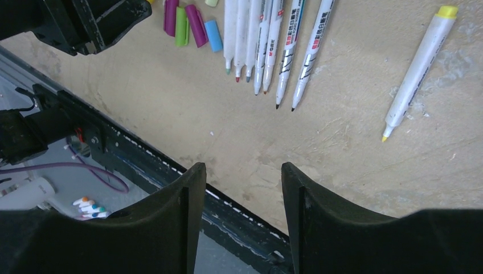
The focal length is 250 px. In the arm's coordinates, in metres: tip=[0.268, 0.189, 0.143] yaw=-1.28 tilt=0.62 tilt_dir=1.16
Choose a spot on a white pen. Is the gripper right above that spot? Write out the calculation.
White pen: pixel (312, 48)
Spot straight below the gripper: (306, 100)
Gap right in the image ≈ 0.003 m
Gap up in the image ≈ 0.052 m
Image right, in the arm's axes = (cos(yaw), sin(yaw)) = (cos(-1.28), sin(-1.28)) = (0.287, -0.958)
Image up, in the arm's axes = (-sin(yaw), cos(yaw)) = (0.958, 0.287)
Move = gap right × image right + gap up × image up = 0.003 × (0.287, -0.958) + 0.052 × (0.958, 0.287) = (0.051, 0.012) m
Target = tip + move = (0.268, 0.189) + (0.051, 0.012) = (0.319, 0.201) m
Distance to move = √(0.051² + 0.012²) = 0.052 m
Lined up (within 0.02 m)? 0.052 ≥ 0.02, so no
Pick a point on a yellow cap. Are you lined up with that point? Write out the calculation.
Yellow cap: pixel (448, 11)
Spot straight below the gripper: (306, 100)
Gap right in the image ≈ 0.090 m
Gap up in the image ≈ 0.083 m
Image right, in the arm's axes = (cos(yaw), sin(yaw)) = (cos(-1.28), sin(-1.28)) = (0.287, -0.958)
Image up, in the arm's axes = (-sin(yaw), cos(yaw)) = (0.958, 0.287)
Move = gap right × image right + gap up × image up = 0.090 × (0.287, -0.958) + 0.083 × (0.958, 0.287) = (0.105, -0.062) m
Target = tip + move = (0.268, 0.189) + (0.105, -0.062) = (0.373, 0.127) m
Distance to move = √(0.105² + (-0.062)²) = 0.122 m
Lined up (within 0.02 m)? 0.122 ≥ 0.02, so no
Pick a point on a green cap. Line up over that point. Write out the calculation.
Green cap: pixel (181, 34)
Spot straight below the gripper: (306, 100)
Gap right in the image ≈ -0.144 m
Gap up in the image ≈ 0.057 m
Image right, in the arm's axes = (cos(yaw), sin(yaw)) = (cos(-1.28), sin(-1.28)) = (0.287, -0.958)
Image up, in the arm's axes = (-sin(yaw), cos(yaw)) = (0.958, 0.287)
Move = gap right × image right + gap up × image up = -0.144 × (0.287, -0.958) + 0.057 × (0.958, 0.287) = (0.013, 0.154) m
Target = tip + move = (0.268, 0.189) + (0.013, 0.154) = (0.281, 0.343) m
Distance to move = √(0.013² + 0.154²) = 0.155 m
Already lined up (within 0.02 m)? 0.155 ≥ 0.02, so no
